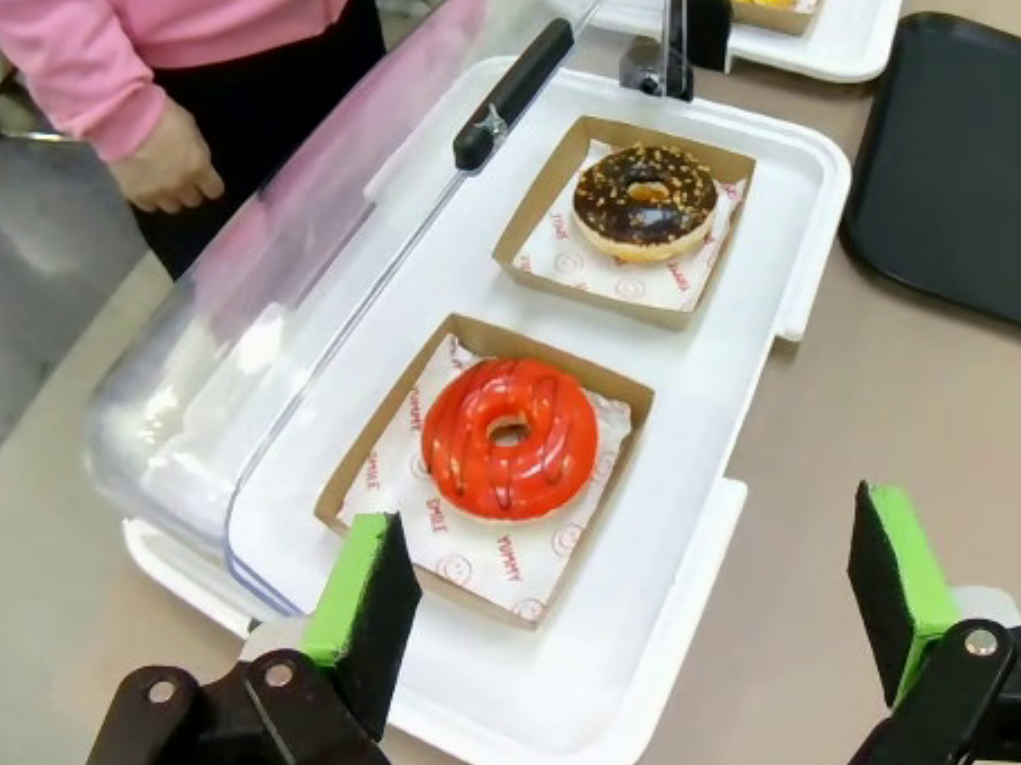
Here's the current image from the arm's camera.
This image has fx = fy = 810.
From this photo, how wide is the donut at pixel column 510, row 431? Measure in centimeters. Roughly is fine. Just about 9 cm.
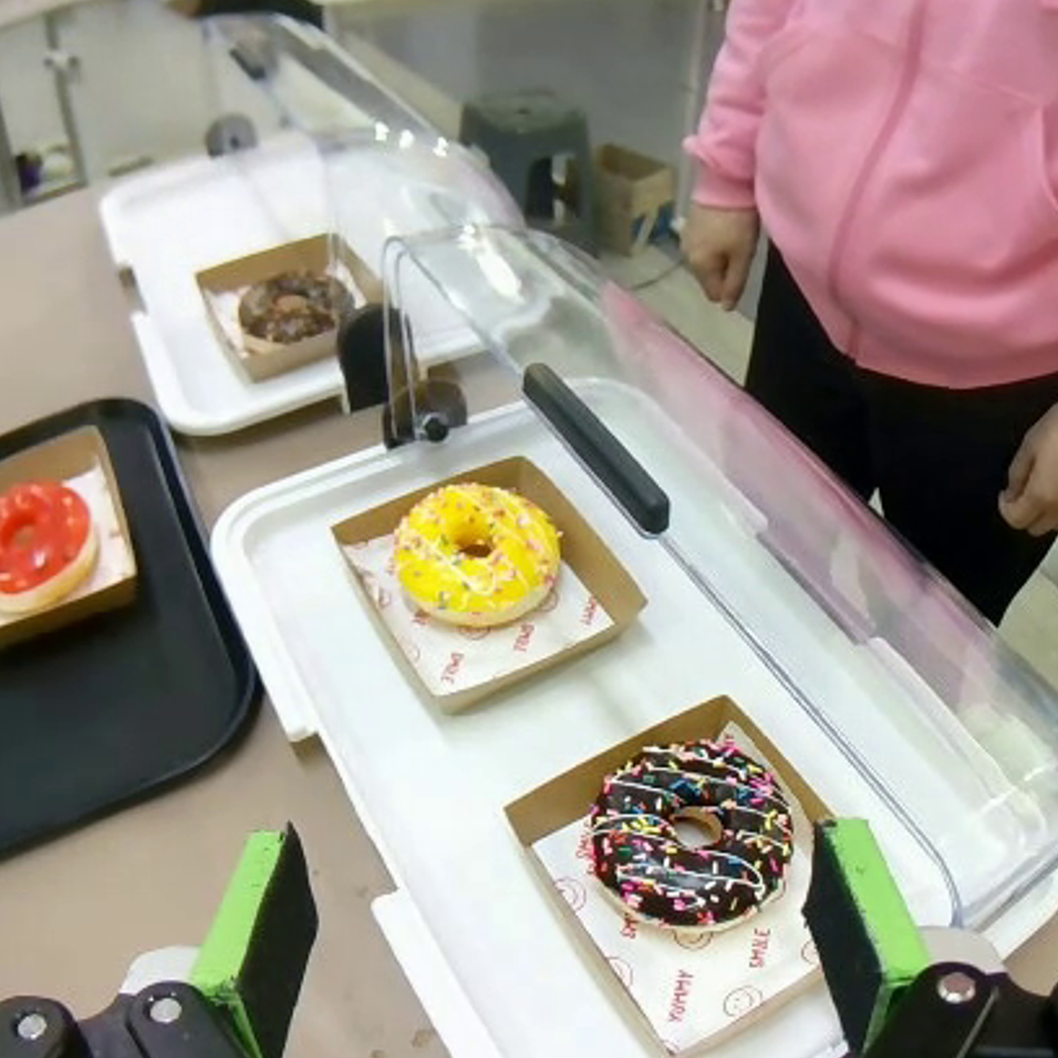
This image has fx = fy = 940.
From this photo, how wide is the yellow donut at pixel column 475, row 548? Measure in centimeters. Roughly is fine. Just about 9 cm.
